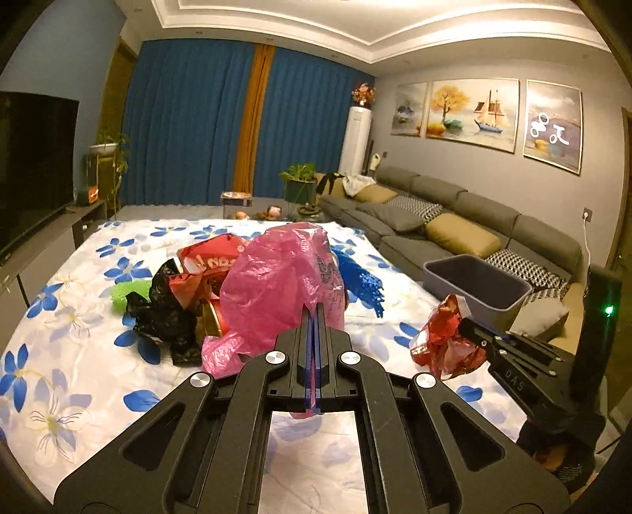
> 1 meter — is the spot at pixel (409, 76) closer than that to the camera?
No
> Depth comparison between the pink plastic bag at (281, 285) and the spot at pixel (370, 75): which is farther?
The spot at pixel (370, 75)
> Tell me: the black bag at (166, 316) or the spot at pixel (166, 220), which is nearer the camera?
The black bag at (166, 316)
